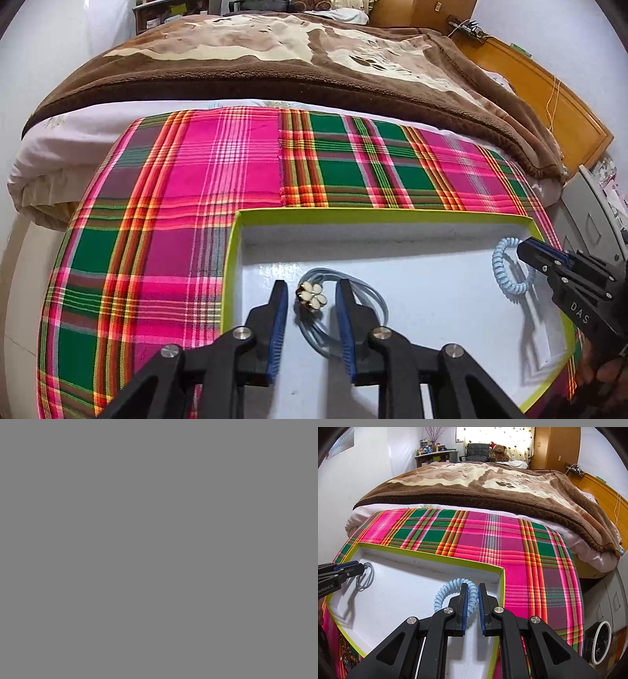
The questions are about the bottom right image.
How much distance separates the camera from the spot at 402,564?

6.3 inches

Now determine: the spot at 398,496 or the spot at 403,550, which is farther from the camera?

The spot at 398,496

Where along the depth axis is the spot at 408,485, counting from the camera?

21.8 inches

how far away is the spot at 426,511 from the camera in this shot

10.4 inches

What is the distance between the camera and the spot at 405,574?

6.0 inches

